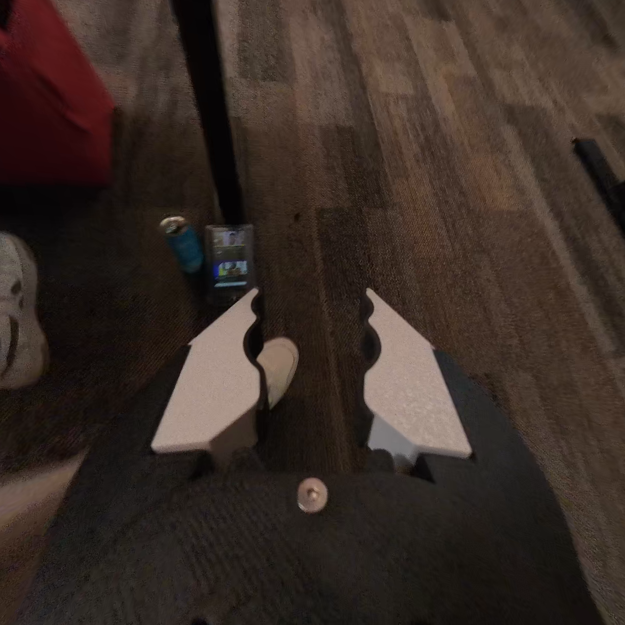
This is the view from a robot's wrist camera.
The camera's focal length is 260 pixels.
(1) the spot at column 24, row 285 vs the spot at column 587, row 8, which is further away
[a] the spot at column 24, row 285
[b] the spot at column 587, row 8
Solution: b
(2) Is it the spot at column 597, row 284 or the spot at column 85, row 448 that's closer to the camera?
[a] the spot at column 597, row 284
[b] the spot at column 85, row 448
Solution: b
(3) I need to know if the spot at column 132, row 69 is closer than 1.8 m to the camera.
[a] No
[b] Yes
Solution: b
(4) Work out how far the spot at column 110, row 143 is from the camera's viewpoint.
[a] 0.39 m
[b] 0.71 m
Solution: b
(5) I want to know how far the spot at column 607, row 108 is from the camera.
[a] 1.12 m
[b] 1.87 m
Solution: a
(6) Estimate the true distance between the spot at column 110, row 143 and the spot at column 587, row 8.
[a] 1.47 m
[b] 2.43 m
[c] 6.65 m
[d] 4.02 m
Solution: b
